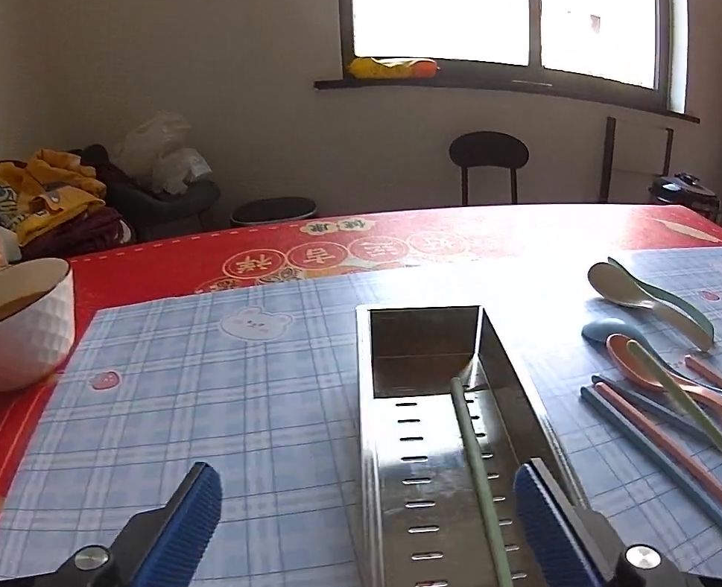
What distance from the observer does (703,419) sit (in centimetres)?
23.2

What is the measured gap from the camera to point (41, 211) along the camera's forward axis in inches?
27.41

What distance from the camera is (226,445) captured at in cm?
25.9

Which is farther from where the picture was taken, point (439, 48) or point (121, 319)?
point (439, 48)

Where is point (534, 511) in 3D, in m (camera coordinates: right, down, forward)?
(0.040, 0.049, 0.092)

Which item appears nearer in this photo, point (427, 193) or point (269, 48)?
point (269, 48)

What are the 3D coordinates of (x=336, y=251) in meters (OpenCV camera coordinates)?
(-0.029, -0.049, 0.537)

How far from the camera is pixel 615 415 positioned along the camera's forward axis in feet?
0.837

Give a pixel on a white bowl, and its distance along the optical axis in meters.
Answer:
(2,324), 0.271 meters

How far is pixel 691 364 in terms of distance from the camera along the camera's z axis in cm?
30.2

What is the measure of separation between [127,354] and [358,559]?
26.9 centimetres

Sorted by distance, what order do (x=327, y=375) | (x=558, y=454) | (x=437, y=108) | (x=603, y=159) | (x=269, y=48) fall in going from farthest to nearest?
(x=603, y=159) → (x=437, y=108) → (x=269, y=48) → (x=327, y=375) → (x=558, y=454)

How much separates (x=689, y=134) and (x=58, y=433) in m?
2.154

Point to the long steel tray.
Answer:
(390, 518)

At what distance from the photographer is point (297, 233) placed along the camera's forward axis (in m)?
0.602

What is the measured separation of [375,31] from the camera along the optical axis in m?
1.304

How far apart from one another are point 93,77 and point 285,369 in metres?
1.219

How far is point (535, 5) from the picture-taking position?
4.355ft

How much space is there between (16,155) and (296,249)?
0.850 m
